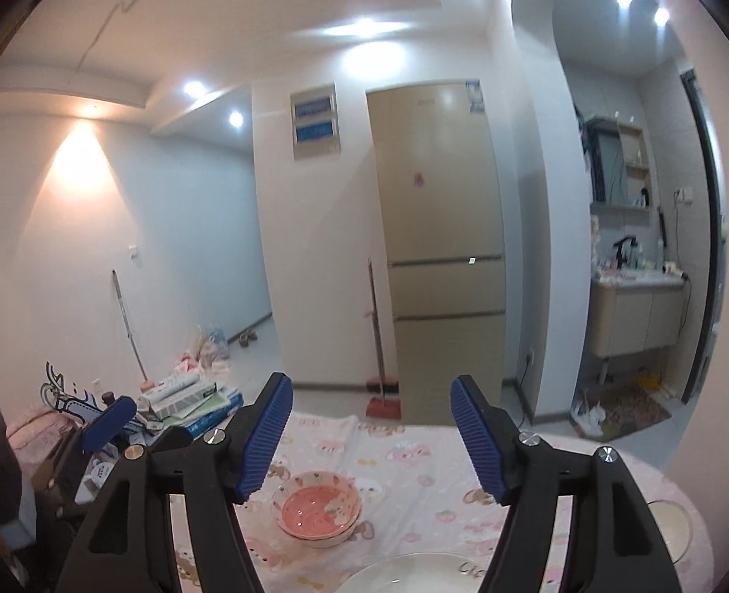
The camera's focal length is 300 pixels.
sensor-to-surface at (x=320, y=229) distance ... 182 centimeters
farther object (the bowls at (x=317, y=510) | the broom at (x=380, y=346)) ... The broom
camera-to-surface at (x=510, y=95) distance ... 124 centimeters
